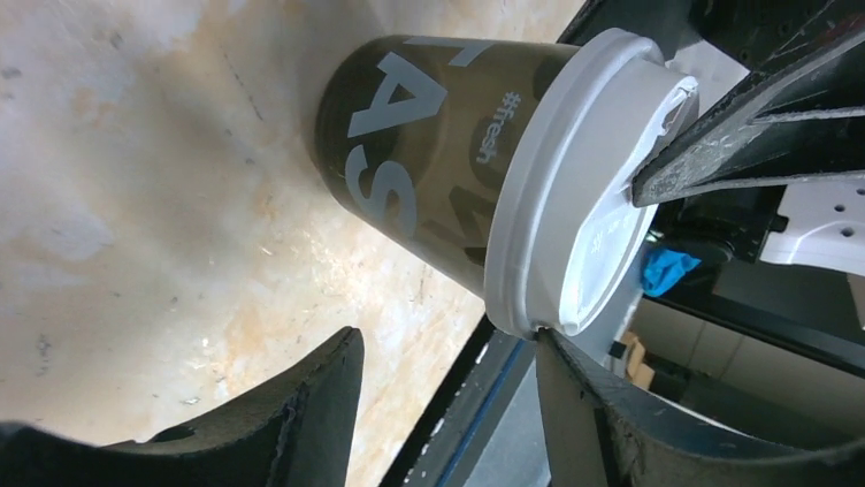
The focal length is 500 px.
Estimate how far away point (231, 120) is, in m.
0.144
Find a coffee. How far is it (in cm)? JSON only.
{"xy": [430, 100], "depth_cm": 13.6}
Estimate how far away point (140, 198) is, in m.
0.131
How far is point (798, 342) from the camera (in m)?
3.854
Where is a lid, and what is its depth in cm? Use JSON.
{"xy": [569, 227], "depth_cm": 11.6}
